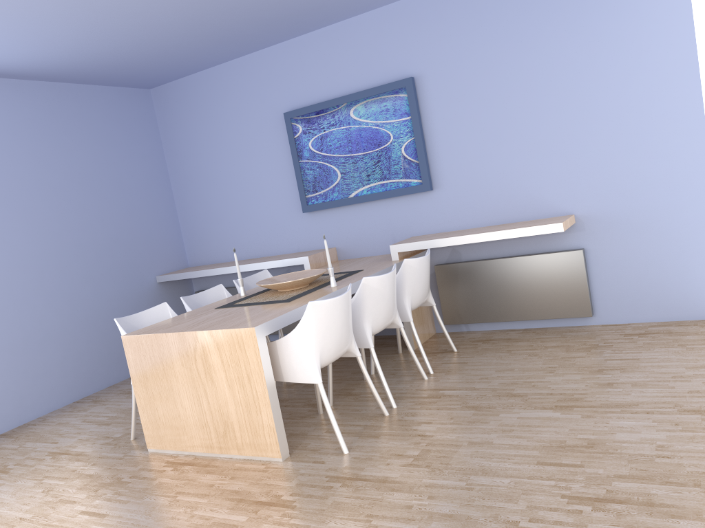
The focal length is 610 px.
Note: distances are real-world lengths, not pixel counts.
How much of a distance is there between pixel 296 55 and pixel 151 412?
3280 millimetres

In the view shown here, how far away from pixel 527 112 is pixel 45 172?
3.92m

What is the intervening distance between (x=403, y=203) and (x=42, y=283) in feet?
9.97

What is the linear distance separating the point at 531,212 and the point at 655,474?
2.53 m

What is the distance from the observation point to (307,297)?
371 cm

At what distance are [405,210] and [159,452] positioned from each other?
8.78ft

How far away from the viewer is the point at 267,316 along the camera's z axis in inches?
130

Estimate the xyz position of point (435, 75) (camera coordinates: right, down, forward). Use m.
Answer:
(0.65, -1.47, 4.76)

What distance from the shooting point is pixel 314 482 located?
9.31 feet

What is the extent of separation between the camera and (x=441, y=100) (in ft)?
15.6

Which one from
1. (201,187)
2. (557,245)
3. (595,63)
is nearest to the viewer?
(595,63)

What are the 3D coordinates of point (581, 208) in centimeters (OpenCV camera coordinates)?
(166, -40, 443)

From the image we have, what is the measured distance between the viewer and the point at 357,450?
311 centimetres

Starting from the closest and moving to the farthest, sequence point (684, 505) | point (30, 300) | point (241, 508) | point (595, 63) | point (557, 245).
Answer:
point (684, 505) → point (241, 508) → point (595, 63) → point (557, 245) → point (30, 300)

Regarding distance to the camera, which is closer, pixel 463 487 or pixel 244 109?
pixel 463 487

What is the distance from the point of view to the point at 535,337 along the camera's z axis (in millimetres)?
4494

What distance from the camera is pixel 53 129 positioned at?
17.1 feet

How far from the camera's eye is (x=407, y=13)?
4775 mm

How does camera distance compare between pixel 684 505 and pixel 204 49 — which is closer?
pixel 684 505

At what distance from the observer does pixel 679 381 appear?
3.22m

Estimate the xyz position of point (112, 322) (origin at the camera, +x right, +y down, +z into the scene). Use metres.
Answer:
(-2.17, 0.53, 5.53)

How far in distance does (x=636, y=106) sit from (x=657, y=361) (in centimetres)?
174

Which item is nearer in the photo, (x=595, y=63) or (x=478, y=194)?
(x=595, y=63)
